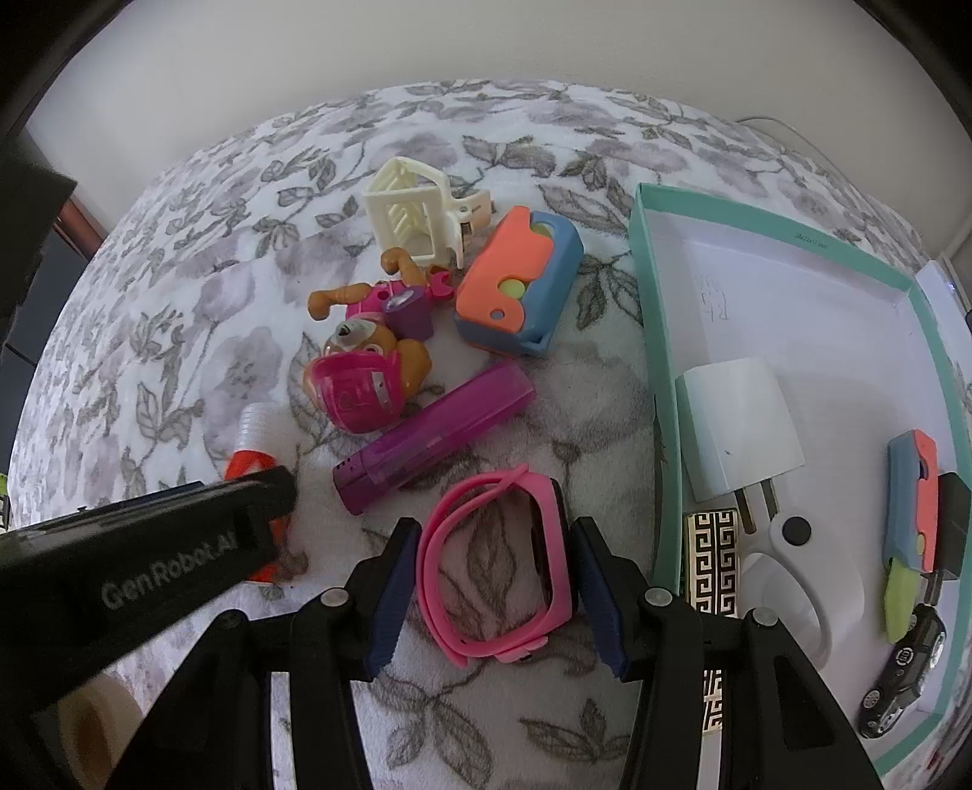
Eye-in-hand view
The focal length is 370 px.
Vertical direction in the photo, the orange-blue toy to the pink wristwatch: down.
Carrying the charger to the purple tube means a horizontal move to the left in the frame.
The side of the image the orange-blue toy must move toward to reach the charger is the right.
